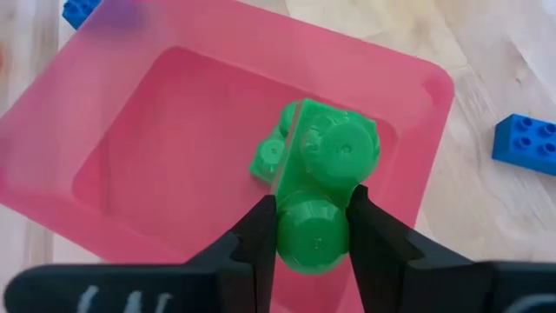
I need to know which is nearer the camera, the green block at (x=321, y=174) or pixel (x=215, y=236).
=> the green block at (x=321, y=174)
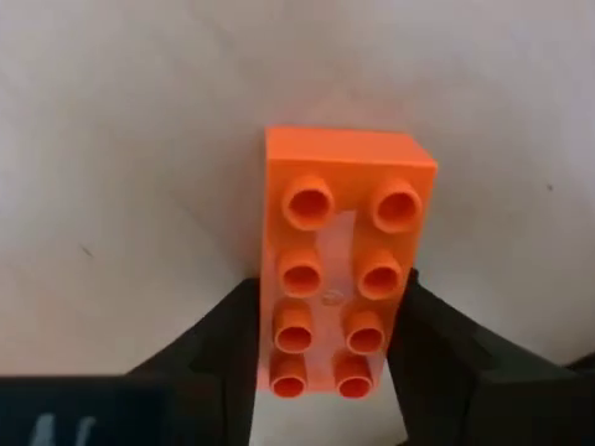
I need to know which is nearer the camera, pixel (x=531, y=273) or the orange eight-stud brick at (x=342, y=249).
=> the orange eight-stud brick at (x=342, y=249)
